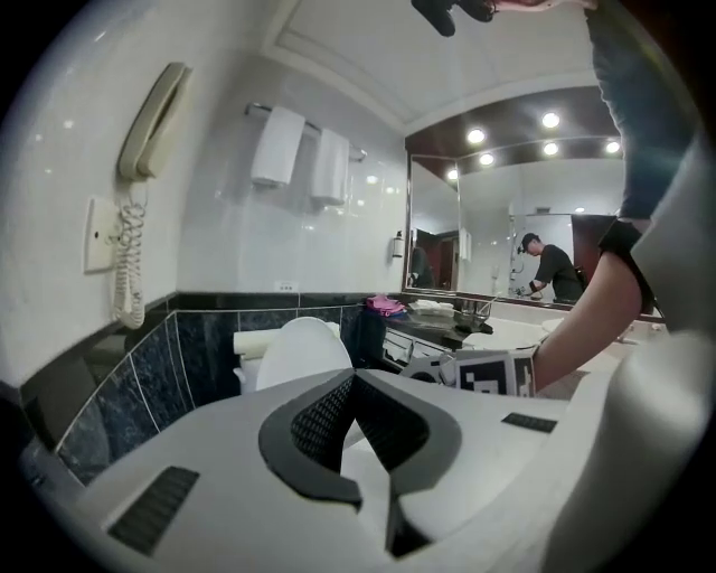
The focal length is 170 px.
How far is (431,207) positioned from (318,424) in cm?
133.2

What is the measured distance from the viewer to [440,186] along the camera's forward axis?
108.3 cm

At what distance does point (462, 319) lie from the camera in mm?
835

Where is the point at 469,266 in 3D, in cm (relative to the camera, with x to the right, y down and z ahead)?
(78.5, -12.6, 105.1)

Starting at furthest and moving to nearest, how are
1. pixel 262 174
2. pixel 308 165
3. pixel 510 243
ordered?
pixel 510 243
pixel 308 165
pixel 262 174

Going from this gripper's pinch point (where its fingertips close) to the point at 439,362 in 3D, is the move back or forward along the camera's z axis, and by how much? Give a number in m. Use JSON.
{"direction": "forward", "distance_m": 0.089}

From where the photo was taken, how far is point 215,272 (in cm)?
48.6

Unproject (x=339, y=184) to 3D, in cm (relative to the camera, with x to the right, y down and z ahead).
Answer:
(-7.2, -42.0, 63.9)

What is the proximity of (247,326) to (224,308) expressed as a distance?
0.111 metres

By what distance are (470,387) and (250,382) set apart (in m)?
0.574

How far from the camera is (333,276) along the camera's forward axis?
0.794 metres

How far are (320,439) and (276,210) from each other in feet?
2.328

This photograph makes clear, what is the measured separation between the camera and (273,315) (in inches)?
24.89

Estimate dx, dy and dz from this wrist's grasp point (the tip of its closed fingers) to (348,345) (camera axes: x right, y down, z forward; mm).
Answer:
(-54, 277, 782)

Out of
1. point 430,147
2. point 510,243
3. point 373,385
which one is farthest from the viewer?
point 430,147

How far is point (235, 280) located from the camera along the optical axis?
0.533 meters

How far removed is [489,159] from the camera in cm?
92.6

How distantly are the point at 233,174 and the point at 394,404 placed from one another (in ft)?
2.532

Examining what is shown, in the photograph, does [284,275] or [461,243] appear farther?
[461,243]

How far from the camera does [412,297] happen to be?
3.649 feet

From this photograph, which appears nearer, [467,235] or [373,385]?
[373,385]

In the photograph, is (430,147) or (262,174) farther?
(430,147)

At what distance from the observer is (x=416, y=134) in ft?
3.257

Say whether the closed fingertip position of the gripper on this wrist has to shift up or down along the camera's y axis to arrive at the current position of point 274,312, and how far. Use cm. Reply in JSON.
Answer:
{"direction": "down", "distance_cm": 5.9}

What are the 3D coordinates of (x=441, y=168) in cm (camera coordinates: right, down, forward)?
(65.0, -89.9, 107.0)

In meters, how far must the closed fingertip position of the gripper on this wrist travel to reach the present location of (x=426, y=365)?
0.147

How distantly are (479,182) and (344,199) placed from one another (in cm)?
112.4
